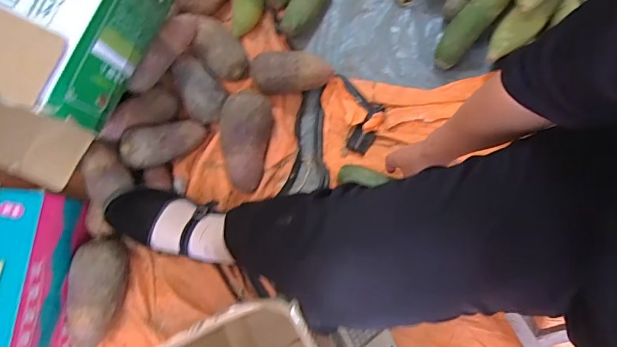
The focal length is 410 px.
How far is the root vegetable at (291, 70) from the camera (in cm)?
72.3
